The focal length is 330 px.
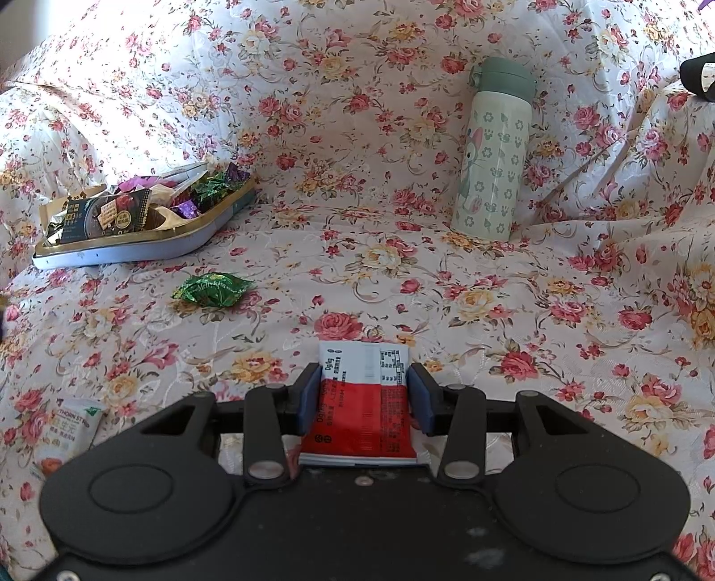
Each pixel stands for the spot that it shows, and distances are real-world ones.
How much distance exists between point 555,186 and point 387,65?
0.221 meters

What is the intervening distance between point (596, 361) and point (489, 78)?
0.269m

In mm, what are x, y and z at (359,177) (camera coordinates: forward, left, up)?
(404, 7, 145)

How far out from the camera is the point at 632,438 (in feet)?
0.375

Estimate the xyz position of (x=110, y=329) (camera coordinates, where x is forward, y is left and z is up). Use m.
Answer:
(0.197, 0.193, -0.028)

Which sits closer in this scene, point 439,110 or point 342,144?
point 439,110

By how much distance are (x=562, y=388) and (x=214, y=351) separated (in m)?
0.200

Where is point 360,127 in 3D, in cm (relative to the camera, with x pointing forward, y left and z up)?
(36.2, 0.6, 19.5)

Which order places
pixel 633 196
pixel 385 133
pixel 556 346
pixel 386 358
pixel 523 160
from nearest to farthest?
pixel 386 358
pixel 556 346
pixel 633 196
pixel 523 160
pixel 385 133

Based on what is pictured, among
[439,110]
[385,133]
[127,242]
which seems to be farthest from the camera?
[385,133]

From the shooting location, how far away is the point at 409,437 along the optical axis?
117 millimetres

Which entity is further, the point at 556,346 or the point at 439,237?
the point at 439,237

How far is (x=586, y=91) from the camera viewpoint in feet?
0.744

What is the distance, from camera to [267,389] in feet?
0.294

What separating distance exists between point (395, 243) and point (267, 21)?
272 mm

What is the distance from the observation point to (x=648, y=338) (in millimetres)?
161

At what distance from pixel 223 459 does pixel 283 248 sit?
0.641ft

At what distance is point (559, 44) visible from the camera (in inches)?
8.50

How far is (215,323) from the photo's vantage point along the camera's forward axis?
0.205 m

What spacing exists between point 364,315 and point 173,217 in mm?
206

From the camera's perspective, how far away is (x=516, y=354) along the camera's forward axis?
0.176 metres

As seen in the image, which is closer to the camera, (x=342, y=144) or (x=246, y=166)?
(x=342, y=144)

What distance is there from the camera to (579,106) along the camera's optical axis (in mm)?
241
